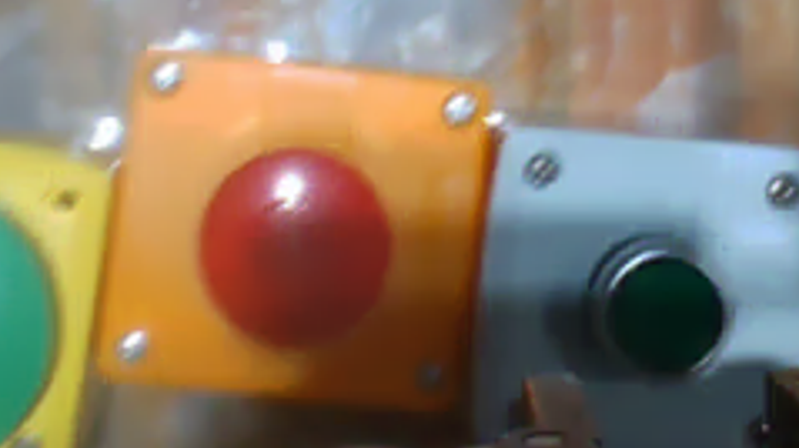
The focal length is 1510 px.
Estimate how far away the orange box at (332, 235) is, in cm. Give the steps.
Physical size ≈ 7.8 cm
Edge pixels: (115, 213), (478, 251)
Size in pixels = √((478 - 115)² + (251 - 213)²) = 365 px
Distance = focal length · physical size / size in pixels = 1510 · 7.8 / 365 = 32.3 cm
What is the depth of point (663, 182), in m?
0.324
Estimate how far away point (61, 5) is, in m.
0.384
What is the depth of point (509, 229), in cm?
32.1
